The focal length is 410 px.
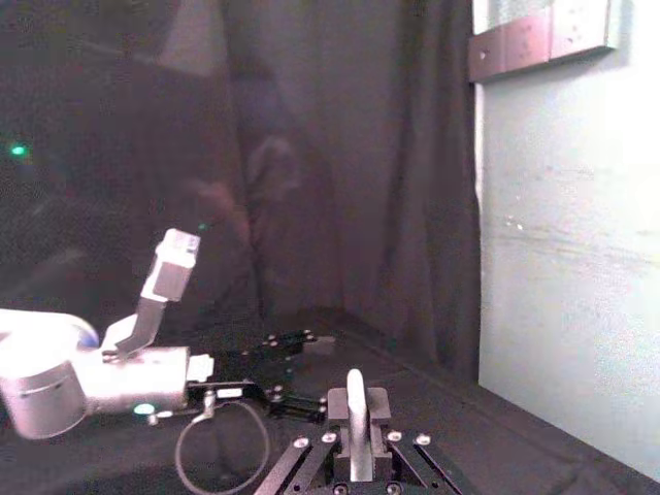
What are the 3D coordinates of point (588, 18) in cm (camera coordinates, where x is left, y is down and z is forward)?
(-39.4, -35.1, 61.3)

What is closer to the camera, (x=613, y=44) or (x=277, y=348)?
(x=277, y=348)

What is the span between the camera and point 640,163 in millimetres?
613

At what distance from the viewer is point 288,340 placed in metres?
0.435

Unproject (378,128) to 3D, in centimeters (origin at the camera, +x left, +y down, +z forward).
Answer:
(-10.1, -24.5, 83.0)

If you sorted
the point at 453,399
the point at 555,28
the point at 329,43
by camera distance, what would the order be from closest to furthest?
the point at 453,399 → the point at 555,28 → the point at 329,43

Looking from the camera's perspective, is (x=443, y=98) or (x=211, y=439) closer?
(x=211, y=439)

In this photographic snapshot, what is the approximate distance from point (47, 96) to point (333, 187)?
0.512 metres

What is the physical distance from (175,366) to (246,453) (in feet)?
0.499

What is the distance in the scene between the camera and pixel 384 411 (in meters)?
0.145

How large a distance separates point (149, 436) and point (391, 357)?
0.367 meters

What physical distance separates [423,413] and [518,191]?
19.73 inches

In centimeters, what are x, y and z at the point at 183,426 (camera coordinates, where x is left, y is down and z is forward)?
(18.0, 21.9, 49.6)

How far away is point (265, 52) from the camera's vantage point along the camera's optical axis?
2.409 ft

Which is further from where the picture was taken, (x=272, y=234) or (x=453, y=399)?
(x=272, y=234)

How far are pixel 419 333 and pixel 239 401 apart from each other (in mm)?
610

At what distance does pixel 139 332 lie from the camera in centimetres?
33.2

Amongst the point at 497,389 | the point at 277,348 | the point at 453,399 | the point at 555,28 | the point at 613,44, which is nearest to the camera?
the point at 277,348

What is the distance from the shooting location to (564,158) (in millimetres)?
710

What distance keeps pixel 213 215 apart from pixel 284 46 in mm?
338

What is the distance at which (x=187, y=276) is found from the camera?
11.98 inches

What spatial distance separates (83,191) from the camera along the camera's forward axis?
68.7 cm

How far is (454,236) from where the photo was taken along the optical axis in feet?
2.854
